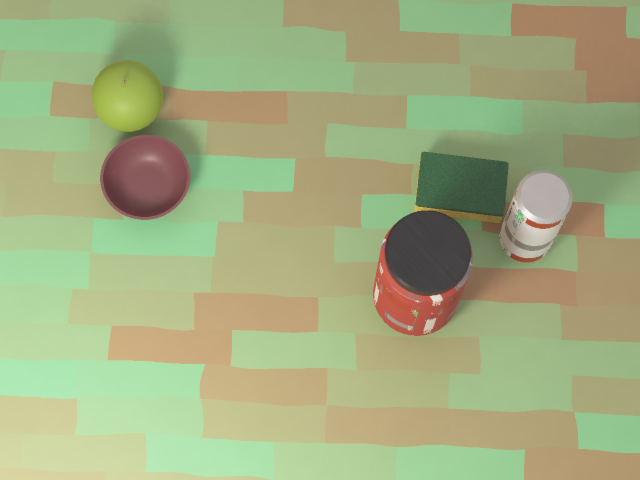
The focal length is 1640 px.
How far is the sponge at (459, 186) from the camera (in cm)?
162.2
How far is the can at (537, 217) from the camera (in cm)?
155.1
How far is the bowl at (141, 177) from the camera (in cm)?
164.0
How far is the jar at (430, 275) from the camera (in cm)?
149.4
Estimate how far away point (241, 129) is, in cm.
168.6
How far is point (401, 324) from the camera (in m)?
1.590
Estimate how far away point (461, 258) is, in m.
1.489
